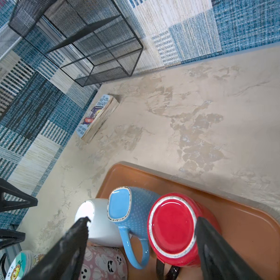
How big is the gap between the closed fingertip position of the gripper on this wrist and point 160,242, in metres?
0.14

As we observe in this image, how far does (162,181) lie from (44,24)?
0.77m

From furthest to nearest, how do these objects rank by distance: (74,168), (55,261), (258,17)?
(74,168)
(258,17)
(55,261)

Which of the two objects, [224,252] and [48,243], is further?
[48,243]

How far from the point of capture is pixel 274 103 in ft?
0.95

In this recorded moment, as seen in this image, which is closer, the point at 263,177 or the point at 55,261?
the point at 55,261

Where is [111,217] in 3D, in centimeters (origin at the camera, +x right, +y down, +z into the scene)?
(-4.4, 11.4, 24.9)

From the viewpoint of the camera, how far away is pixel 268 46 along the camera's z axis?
358 millimetres

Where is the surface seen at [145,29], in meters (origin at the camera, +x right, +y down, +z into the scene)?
(0.019, -0.332, 0.499)

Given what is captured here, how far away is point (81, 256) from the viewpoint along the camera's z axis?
0.286 feet

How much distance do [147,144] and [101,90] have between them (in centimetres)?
48.8

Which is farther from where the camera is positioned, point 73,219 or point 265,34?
point 73,219

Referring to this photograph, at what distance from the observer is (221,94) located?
1.203 feet

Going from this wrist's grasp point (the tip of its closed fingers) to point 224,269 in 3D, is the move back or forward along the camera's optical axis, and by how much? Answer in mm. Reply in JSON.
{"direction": "back", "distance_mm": 31}

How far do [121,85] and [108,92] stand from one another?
3.04 inches

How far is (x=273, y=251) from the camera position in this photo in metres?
0.20

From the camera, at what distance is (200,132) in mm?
352

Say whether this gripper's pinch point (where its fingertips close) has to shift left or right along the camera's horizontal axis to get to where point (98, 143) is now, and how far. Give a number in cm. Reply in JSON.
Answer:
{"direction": "left", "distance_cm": 14.8}

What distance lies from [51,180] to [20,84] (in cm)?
38.8

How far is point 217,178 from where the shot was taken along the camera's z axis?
28.8 centimetres

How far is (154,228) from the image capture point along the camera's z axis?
0.22 meters

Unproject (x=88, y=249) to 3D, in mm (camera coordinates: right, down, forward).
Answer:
(-87, 173, 269)

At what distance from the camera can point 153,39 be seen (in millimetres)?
514

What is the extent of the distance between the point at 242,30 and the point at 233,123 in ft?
0.79

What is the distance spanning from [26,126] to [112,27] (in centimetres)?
51.6

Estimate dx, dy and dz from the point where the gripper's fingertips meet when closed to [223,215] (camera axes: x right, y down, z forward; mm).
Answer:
(135, 64, 158)

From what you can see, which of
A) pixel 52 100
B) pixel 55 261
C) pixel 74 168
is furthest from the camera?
pixel 52 100
